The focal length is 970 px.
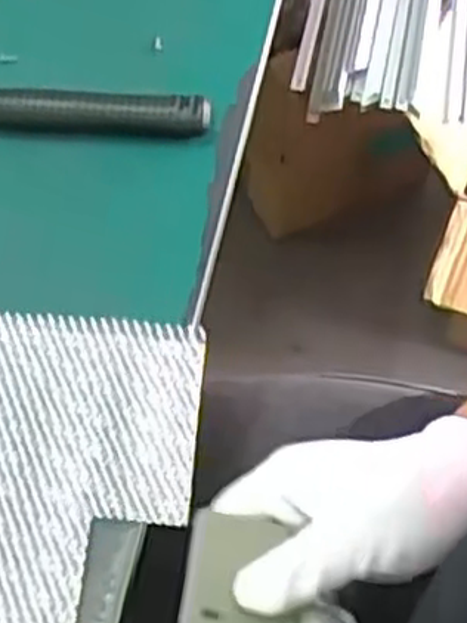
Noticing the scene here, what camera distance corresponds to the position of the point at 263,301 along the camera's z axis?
129.5 centimetres

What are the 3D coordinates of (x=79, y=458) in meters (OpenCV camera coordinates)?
(-0.068, 0.065, 0.428)

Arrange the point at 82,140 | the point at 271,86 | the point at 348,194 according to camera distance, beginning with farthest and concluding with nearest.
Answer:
the point at 348,194 > the point at 271,86 > the point at 82,140

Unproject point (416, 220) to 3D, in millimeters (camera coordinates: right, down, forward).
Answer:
(242, -121, 1316)

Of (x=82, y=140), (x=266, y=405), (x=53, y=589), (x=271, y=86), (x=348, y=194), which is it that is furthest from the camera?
(x=348, y=194)

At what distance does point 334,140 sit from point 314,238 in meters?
0.152

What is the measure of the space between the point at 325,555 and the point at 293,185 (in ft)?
2.971

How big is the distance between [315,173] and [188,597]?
0.907 m

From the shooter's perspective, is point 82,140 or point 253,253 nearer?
point 82,140

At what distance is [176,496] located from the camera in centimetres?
42.4

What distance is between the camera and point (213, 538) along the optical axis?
415 millimetres

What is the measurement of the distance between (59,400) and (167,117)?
0.164 m

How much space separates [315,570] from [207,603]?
0.152ft

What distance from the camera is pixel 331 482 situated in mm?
436

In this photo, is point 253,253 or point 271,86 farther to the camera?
point 253,253

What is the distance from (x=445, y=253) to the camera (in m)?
0.927

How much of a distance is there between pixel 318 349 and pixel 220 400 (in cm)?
69.6

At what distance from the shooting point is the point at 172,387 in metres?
0.443

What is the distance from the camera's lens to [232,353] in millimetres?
1257

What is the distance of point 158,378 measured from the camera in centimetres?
44.2

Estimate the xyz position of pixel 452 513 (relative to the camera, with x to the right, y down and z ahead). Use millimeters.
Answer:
(90, 83, 407)

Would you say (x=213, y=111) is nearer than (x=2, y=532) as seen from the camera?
No

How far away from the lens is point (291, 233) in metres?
1.318
